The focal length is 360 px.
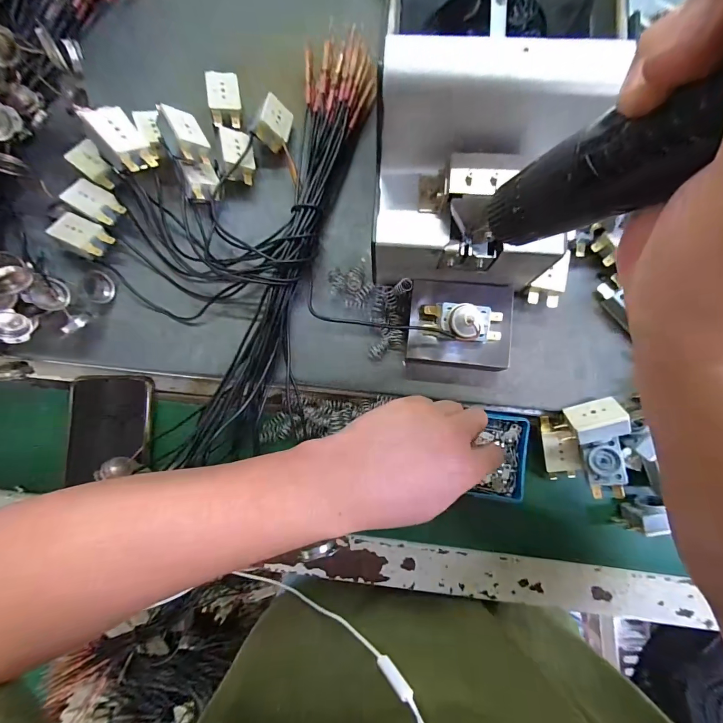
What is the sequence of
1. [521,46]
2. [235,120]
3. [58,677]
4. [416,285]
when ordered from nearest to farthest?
[521,46] → [416,285] → [235,120] → [58,677]

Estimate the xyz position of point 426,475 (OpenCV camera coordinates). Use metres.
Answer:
(0.040, 0.070, 0.218)

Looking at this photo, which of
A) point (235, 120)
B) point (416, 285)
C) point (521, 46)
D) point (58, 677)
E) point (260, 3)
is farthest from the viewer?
point (58, 677)

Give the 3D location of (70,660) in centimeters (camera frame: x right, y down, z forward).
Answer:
(-44.6, 46.0, 54.1)

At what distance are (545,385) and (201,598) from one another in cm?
67.3

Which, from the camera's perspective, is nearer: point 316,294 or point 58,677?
point 316,294

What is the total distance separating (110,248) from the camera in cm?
31.6

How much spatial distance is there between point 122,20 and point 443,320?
43.0 centimetres

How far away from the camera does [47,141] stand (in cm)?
34.1

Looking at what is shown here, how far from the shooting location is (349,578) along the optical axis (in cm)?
31.9

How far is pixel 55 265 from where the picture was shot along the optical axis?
330 mm

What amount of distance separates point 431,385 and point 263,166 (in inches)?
10.30

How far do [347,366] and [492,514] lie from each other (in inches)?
7.28

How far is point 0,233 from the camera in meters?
0.32

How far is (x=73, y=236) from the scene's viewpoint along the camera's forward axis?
0.31 m

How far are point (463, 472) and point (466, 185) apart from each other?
177mm

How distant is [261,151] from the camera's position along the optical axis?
0.34 m

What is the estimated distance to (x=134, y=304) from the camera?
321 mm

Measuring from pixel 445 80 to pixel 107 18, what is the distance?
0.38 meters

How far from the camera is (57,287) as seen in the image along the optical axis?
0.30 m

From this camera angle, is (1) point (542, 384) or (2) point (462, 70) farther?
(1) point (542, 384)

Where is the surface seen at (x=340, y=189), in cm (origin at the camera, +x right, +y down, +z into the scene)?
(-2.0, -16.3, 34.1)

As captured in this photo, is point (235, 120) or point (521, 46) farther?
point (235, 120)
